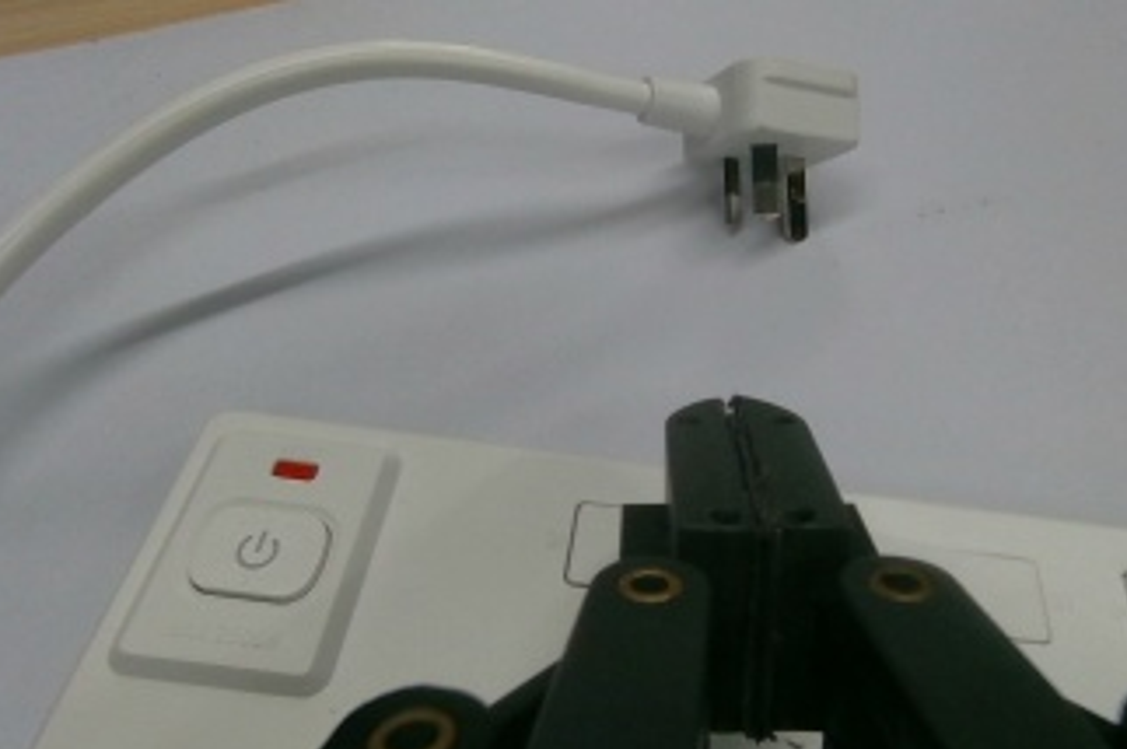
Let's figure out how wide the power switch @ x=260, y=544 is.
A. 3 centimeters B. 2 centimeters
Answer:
B
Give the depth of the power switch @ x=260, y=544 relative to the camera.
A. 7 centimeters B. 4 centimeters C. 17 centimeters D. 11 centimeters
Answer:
D
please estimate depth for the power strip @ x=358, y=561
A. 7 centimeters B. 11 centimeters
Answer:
B
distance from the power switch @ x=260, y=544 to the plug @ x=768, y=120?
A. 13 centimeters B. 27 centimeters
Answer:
A
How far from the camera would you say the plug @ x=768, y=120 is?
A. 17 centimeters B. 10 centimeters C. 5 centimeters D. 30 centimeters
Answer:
A
